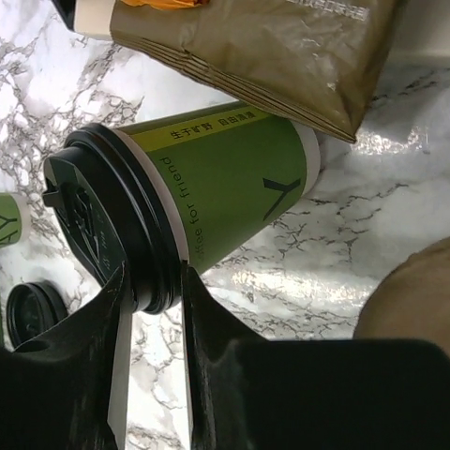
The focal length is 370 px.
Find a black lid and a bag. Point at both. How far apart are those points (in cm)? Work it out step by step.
Black lid: at (110, 213), depth ≈ 13.1 cm
Bag: at (304, 60), depth ≈ 14.8 cm
Difference in the image plane ≈ 9.8 cm
Depth difference = 14.8 - 13.1 = 1.7 cm
Total distance = √(difference in the image plane² + depth difference²) = √(9.8² + 1.7²) = 9.9 cm
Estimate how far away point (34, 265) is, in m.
0.477
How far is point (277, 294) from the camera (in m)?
0.242
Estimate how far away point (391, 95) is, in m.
0.180
